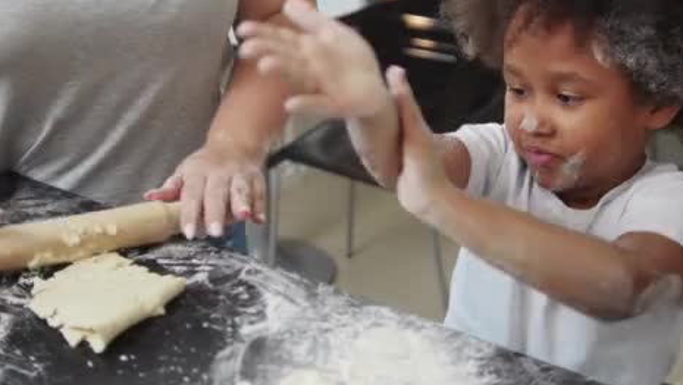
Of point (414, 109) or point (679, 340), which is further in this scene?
point (679, 340)

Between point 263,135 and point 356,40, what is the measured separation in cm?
33

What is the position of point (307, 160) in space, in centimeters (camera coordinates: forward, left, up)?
(186, 7, 7)

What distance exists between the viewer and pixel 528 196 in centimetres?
97

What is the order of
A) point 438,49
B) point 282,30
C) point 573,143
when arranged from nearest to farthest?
point 282,30 < point 573,143 < point 438,49

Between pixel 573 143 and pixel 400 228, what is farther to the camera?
pixel 400 228

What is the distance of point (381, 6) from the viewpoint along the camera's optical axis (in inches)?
79.6

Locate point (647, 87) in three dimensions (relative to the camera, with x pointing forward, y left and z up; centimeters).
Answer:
(85, -29, 10)

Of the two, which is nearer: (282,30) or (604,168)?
(282,30)

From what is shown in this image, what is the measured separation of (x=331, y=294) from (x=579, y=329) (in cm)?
27

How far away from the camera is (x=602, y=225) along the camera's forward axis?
3.00 feet

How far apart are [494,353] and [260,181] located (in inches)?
12.6

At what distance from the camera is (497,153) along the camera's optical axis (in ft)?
3.25

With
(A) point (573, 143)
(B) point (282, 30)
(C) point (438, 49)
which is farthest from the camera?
(C) point (438, 49)

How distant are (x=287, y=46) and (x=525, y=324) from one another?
1.47 feet

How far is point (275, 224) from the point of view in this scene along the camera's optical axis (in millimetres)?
2115

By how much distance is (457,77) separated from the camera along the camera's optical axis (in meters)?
2.00

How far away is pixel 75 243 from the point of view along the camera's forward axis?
900 millimetres

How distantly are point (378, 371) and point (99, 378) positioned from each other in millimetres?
233

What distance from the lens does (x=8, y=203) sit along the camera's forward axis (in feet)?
3.29

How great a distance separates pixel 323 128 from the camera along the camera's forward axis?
6.46 feet

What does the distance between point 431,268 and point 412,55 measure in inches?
22.2

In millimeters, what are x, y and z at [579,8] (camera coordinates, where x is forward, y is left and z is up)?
(835, -223, 173)
